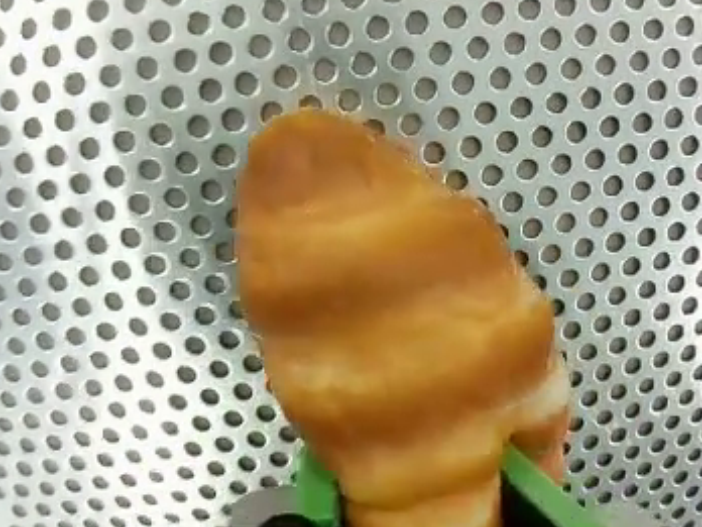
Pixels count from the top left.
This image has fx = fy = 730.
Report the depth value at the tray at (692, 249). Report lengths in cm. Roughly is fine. 17cm
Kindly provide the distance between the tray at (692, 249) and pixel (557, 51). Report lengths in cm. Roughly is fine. 6cm
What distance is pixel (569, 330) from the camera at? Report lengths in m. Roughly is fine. 0.17m
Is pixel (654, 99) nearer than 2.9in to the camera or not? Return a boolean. false
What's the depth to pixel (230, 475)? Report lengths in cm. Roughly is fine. 18cm
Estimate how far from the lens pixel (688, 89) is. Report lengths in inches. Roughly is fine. 6in
